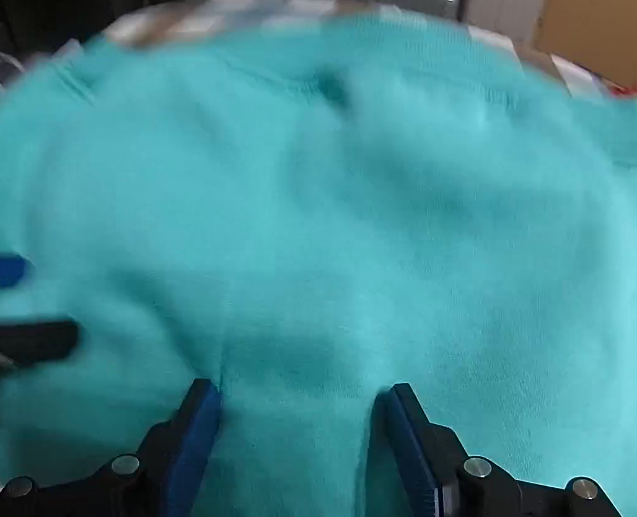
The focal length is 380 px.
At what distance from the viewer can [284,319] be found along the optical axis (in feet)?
0.423

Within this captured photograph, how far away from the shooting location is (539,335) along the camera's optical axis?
0.124 metres

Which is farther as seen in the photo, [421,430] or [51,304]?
[51,304]

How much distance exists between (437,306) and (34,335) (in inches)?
5.90

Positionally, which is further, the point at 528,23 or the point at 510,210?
the point at 528,23

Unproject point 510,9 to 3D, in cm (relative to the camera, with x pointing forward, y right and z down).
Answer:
(98.2, 64.6, -85.7)

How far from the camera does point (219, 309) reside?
0.132m

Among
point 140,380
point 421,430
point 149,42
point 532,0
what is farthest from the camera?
point 532,0

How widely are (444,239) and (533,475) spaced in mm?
95

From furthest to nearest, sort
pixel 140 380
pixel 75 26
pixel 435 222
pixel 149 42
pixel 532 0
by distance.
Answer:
pixel 75 26 → pixel 532 0 → pixel 149 42 → pixel 435 222 → pixel 140 380

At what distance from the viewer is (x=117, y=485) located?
0.063 m

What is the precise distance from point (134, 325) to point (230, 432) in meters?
0.056

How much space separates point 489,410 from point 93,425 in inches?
5.49

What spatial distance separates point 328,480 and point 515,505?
6.2 centimetres

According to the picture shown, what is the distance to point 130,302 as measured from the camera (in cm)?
13.7

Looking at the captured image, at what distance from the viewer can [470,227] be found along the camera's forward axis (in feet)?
0.483

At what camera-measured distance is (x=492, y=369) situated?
0.121m

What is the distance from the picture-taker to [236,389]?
0.120 m

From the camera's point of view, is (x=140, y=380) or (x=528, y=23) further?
(x=528, y=23)

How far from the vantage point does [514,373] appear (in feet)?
0.389

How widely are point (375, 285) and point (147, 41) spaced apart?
1.421 feet

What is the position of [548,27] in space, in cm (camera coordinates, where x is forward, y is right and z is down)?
(130.8, 105.6, -109.6)

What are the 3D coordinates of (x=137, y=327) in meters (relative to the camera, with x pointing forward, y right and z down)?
(0.133, -0.068, 0.025)
